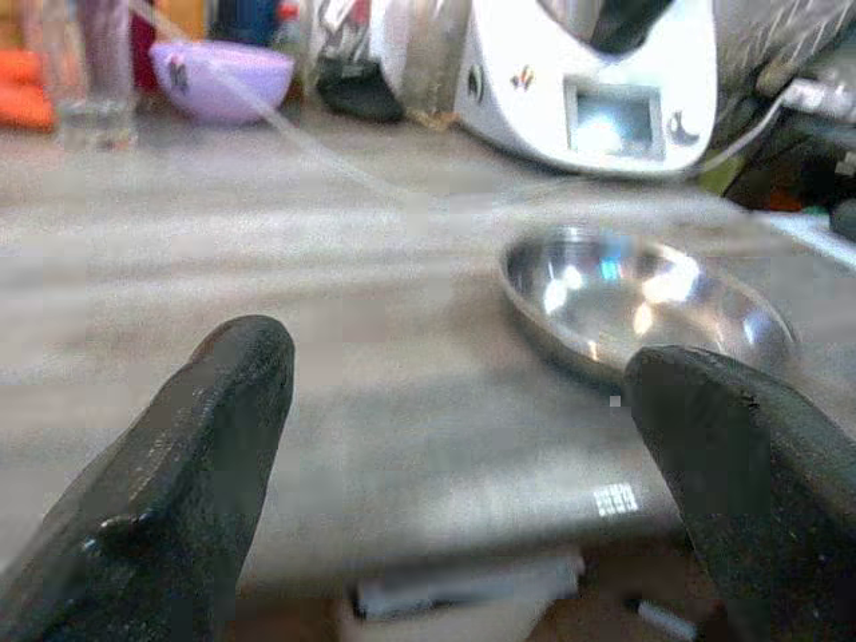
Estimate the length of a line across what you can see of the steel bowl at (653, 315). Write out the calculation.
Physical size ≈ 14.7 cm
Endpoints: (504, 290), (794, 340)
Size in the image = √((794 − 504)² + (340 − 290)²) = 294 px
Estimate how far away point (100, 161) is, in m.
0.425
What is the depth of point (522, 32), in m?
0.573
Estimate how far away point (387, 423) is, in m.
0.223
